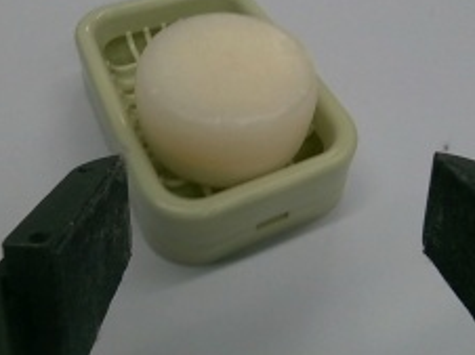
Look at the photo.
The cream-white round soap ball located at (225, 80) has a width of 2.5 in.
